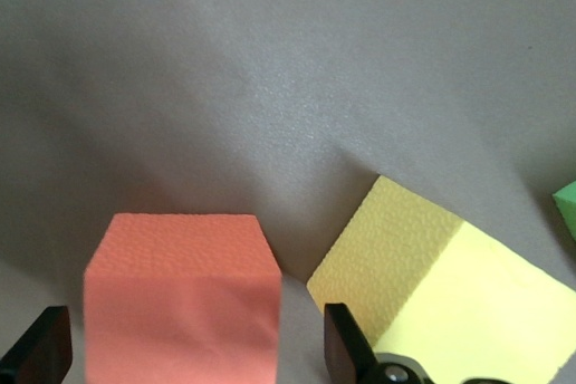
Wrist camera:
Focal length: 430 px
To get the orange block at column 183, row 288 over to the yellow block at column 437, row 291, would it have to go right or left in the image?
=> right
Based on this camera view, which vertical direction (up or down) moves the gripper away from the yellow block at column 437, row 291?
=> down
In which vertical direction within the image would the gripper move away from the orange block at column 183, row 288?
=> down
